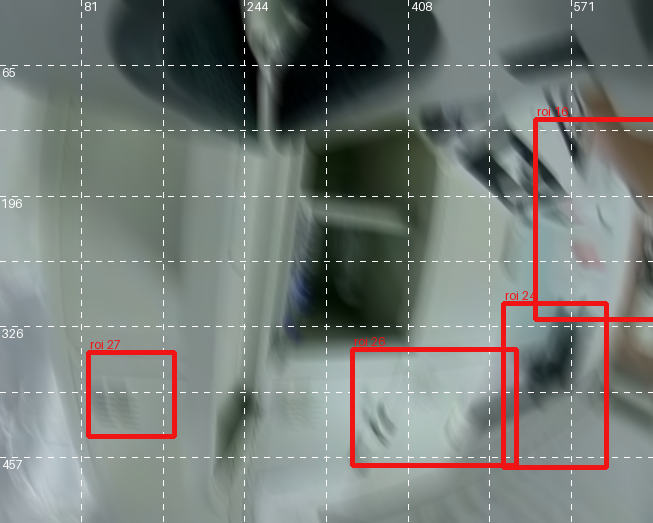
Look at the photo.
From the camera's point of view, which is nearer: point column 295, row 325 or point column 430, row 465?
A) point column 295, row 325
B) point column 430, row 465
A
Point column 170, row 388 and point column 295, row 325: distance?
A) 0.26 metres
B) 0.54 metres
A
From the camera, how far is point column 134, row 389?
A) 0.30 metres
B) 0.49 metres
A
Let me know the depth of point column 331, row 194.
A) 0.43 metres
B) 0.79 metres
B
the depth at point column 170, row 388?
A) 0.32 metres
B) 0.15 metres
A
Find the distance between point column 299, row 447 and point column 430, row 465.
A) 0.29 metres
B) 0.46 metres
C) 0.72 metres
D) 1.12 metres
B
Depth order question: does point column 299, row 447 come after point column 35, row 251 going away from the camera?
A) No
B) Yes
B
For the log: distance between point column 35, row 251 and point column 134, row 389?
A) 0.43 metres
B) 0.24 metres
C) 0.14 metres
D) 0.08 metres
B
